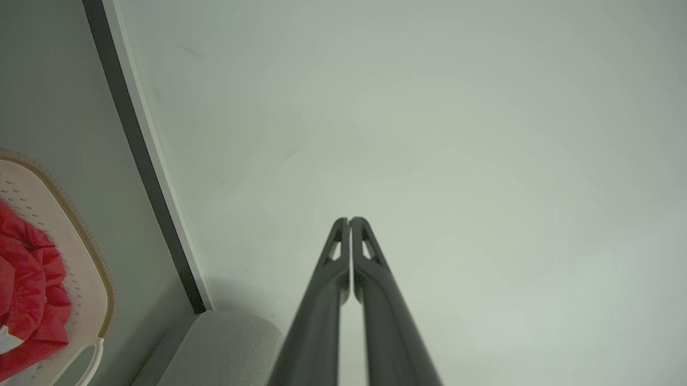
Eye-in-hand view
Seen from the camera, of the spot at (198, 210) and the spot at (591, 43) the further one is the spot at (198, 210).
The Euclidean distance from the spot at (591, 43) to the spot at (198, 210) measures ninety-four centimetres.
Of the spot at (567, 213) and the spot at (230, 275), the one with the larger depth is the spot at (230, 275).
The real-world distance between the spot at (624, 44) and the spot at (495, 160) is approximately thirty-two centimetres.
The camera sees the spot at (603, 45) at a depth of forty-eight centimetres.
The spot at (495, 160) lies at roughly sixty centimetres from the camera.
